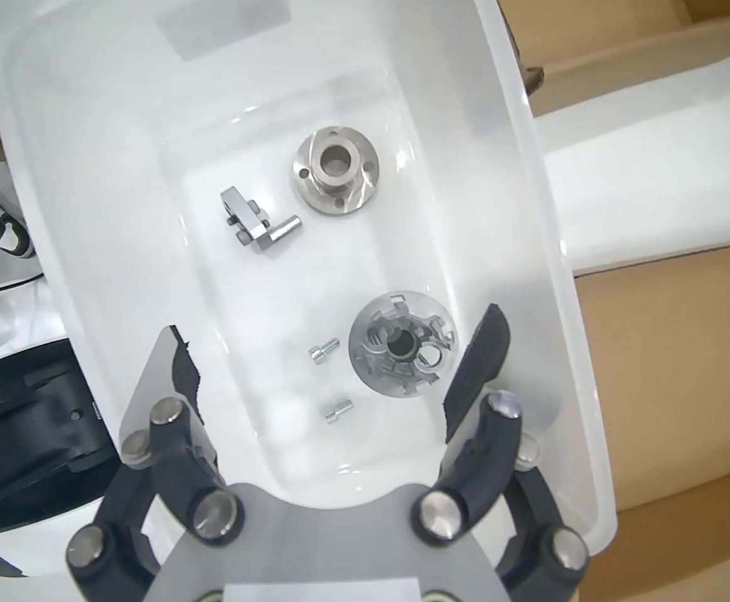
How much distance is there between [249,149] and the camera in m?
0.203

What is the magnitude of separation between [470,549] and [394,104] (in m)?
0.235

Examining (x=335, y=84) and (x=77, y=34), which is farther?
(x=335, y=84)

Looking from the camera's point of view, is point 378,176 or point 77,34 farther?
point 378,176

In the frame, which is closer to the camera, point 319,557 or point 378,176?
point 319,557

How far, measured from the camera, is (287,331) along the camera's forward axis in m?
0.218

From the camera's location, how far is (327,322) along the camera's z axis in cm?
21.9

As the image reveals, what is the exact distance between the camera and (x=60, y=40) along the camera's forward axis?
10.5cm

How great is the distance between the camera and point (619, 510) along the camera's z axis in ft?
0.769

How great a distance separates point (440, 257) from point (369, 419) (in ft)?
0.428

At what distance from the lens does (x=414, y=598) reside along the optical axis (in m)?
0.048

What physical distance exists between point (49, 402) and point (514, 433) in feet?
2.665

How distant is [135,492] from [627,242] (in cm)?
30.8

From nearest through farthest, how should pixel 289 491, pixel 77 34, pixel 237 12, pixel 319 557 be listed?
pixel 319 557
pixel 77 34
pixel 237 12
pixel 289 491

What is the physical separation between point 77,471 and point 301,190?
0.769 meters

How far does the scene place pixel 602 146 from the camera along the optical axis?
22.0cm

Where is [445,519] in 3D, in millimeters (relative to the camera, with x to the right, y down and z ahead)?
(15, 41, 56)

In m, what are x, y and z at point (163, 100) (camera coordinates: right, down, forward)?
(-0.130, -0.129, 0.175)

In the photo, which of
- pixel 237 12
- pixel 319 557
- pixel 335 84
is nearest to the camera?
pixel 319 557

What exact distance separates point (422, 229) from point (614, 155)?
0.517ft

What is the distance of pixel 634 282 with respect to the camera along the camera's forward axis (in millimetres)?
229

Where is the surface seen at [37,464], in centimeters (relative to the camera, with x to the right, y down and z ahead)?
(-65.2, 32.8, 51.2)

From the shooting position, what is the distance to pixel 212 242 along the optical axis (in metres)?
0.208
